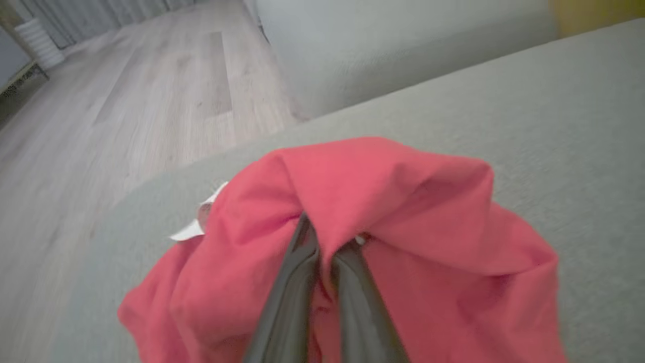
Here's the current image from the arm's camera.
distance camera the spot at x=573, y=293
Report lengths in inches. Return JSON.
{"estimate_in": 5.3}
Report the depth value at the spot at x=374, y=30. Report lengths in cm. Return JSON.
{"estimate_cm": 48.4}
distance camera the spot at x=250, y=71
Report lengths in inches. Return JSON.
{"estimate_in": 50.4}
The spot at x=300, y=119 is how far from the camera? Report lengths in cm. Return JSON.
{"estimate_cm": 93.8}
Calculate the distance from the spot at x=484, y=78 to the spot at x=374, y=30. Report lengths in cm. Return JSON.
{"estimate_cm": 28.4}
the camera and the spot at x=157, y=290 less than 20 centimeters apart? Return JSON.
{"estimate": true}
